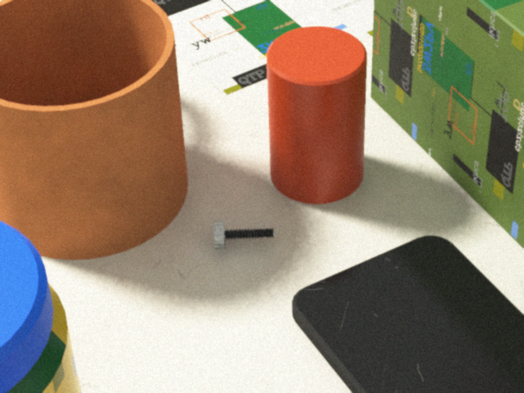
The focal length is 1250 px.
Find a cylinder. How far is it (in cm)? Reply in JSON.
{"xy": [317, 113], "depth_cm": 51.2}
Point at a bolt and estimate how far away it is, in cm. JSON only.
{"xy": [238, 233], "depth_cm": 52.4}
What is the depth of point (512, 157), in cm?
50.5
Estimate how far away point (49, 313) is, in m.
0.324
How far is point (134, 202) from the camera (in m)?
0.515
